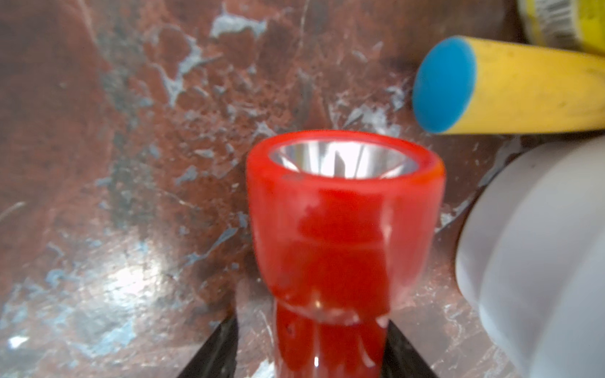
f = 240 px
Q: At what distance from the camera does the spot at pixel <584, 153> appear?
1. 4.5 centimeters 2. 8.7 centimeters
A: 2
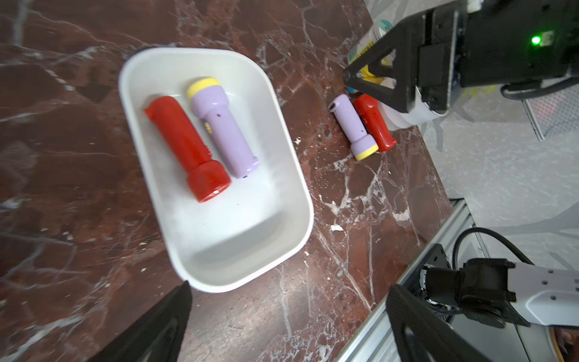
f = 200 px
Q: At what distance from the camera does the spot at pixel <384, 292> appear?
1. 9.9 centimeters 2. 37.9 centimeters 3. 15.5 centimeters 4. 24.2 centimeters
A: 2
